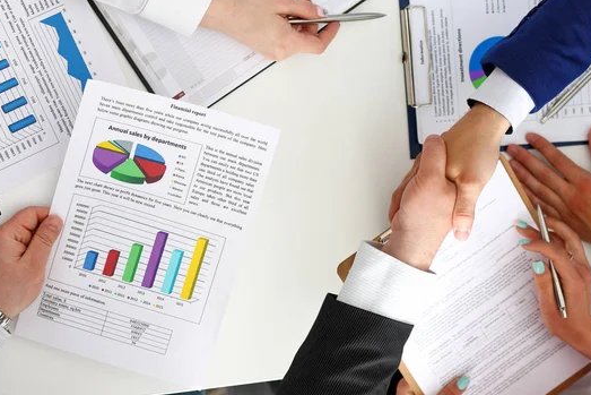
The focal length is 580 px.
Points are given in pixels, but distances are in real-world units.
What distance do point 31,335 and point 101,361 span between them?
10 cm

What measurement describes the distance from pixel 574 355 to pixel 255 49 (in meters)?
0.64

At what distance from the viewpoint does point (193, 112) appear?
80 centimetres

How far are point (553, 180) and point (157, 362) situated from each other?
2.07 feet

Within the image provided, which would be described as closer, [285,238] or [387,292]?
[387,292]

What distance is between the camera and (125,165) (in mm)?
800

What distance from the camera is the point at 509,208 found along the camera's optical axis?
0.82m

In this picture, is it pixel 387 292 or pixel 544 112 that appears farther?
pixel 544 112

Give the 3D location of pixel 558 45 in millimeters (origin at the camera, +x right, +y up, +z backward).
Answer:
(341, 196, -748)

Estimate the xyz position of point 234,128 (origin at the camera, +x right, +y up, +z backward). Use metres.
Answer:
(-0.08, 0.09, -0.80)

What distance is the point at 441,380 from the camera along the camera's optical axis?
814 mm

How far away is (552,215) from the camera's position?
88 centimetres

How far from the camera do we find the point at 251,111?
32.9 inches

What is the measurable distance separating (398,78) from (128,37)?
39 centimetres

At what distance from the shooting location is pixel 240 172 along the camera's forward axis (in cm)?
80

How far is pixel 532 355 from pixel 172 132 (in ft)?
1.97

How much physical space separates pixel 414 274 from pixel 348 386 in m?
0.16

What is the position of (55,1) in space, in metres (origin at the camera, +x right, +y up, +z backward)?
(-0.33, 0.27, -0.81)

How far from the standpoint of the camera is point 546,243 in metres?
0.80

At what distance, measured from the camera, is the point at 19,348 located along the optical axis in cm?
81
